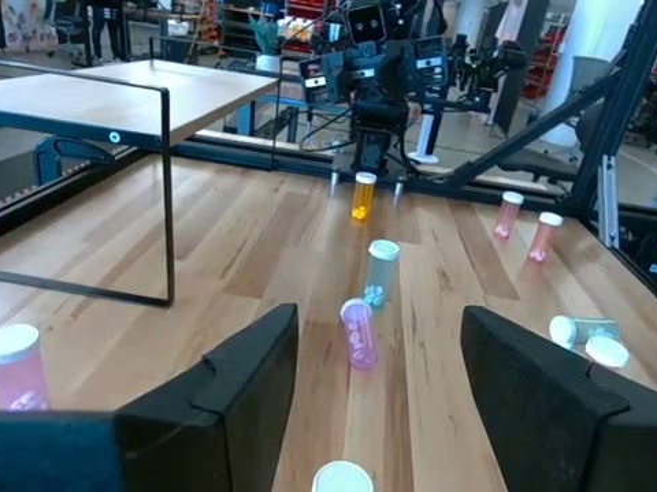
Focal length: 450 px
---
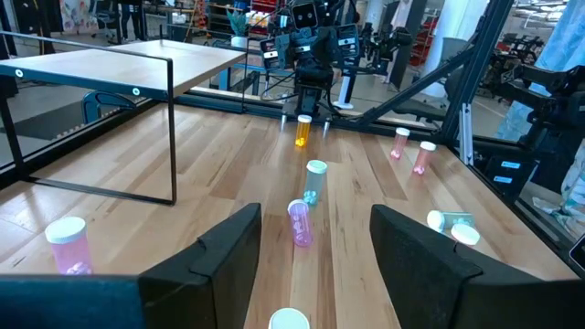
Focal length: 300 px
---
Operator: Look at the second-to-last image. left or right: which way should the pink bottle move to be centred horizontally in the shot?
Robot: right
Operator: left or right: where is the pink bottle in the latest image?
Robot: left
